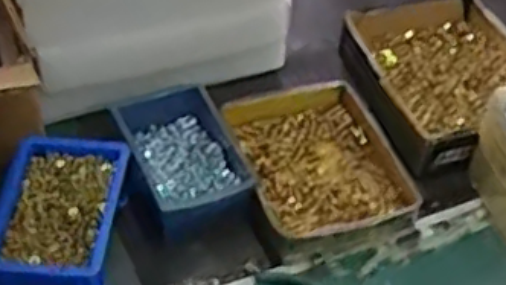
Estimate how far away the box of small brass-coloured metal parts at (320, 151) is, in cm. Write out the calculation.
Endpoints: (289, 89), (351, 231)
Actual span ≈ 14.8 cm
Span in the image = √((351 − 289)² + (231 − 89)²) = 155 px
Focal length ≈ 850 px
Distance from the camera = focal length × actual span ÷ span in the image = 850 × 14.8 ÷ 155 = 81.2 cm
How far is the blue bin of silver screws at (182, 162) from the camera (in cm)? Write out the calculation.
Endpoints: (142, 97), (208, 223)
Actual span ≈ 13.0 cm
Span in the image = √((208 − 142)² + (223 − 97)²) = 142 px
Distance from the camera = focal length × actual span ÷ span in the image = 850 × 13.0 ÷ 142 = 77.8 cm
